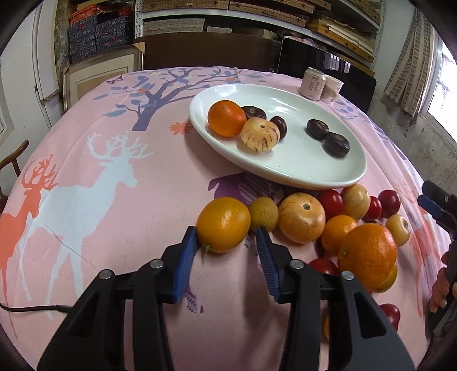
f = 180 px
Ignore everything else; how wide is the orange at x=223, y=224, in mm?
40 millimetres or so.
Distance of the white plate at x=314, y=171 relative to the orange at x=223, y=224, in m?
I get 0.138 metres.
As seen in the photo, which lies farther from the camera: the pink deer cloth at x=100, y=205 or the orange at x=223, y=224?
The pink deer cloth, by depth.
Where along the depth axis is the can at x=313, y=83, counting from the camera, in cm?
It's roughly 37.3 centimetres from the lens.
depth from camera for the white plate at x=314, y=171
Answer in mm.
Somewhere near 187 millimetres.
